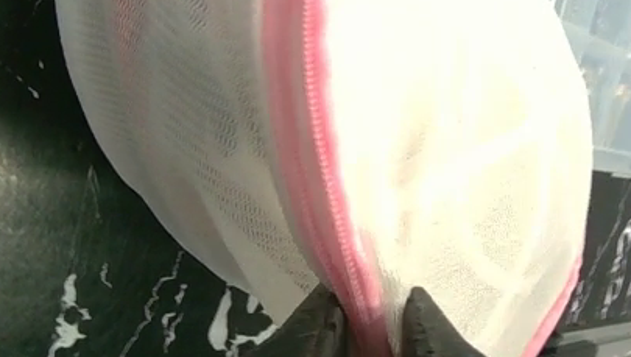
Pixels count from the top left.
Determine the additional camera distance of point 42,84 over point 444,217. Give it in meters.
0.061m.
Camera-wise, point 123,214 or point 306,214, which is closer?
Point 306,214.
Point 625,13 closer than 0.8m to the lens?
Yes.
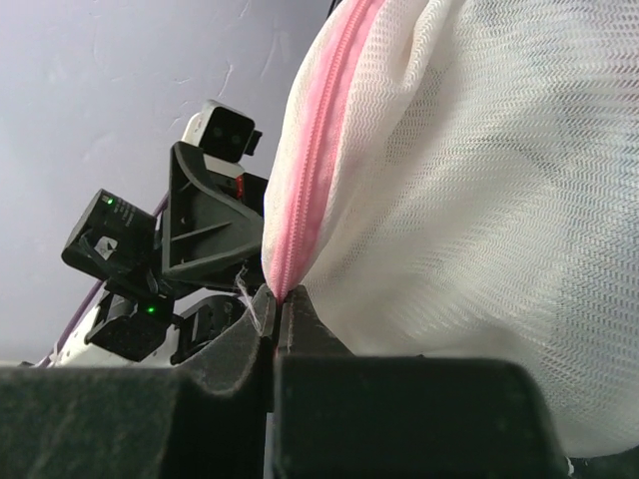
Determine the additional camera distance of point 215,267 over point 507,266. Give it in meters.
0.139m.
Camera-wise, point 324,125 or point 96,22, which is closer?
Point 324,125.
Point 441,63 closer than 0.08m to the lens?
No.
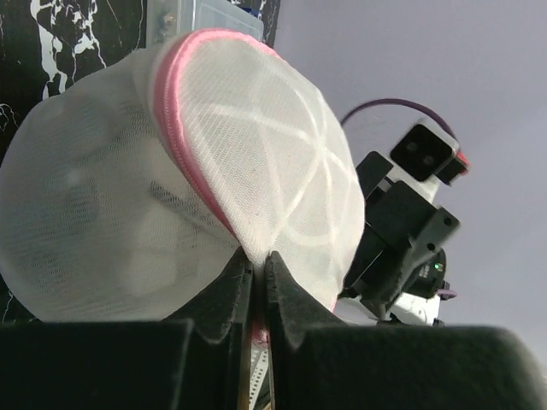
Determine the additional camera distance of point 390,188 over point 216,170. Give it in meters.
0.191m.
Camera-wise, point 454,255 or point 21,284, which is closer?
Point 21,284.
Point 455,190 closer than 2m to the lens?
Yes.
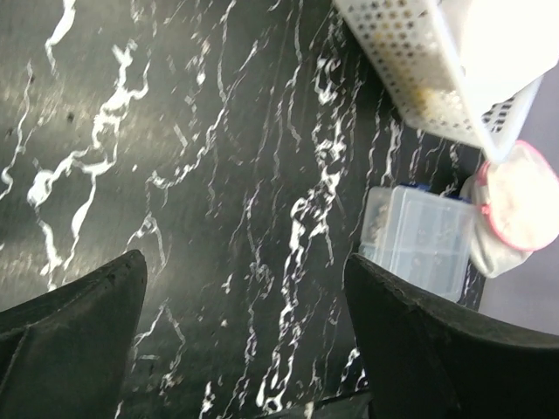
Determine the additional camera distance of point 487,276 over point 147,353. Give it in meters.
0.307m.
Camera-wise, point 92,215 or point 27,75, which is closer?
Point 27,75.
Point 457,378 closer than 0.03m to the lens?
No.
